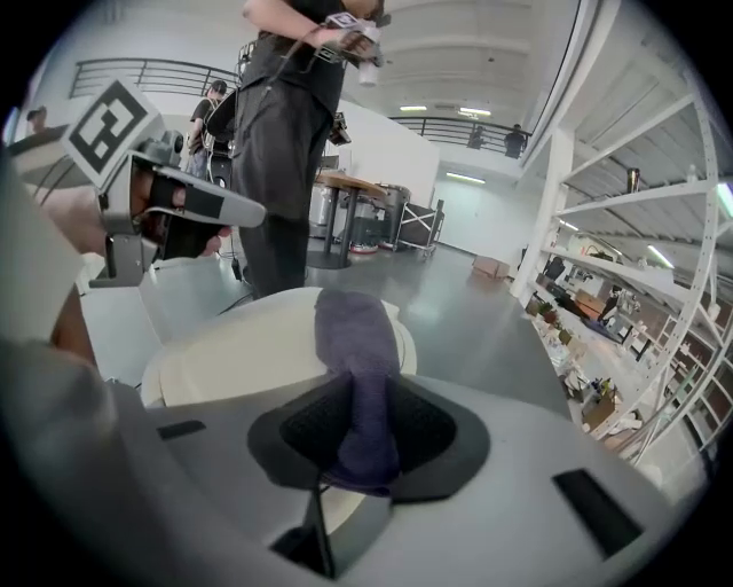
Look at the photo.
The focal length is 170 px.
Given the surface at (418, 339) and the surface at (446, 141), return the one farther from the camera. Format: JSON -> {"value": "surface at (446, 141)"}
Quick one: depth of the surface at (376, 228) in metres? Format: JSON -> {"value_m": 2.2}
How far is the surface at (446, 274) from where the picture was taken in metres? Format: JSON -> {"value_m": 2.1}
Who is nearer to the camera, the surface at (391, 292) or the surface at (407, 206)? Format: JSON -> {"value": "surface at (391, 292)"}
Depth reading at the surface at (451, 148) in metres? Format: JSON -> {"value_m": 3.4}
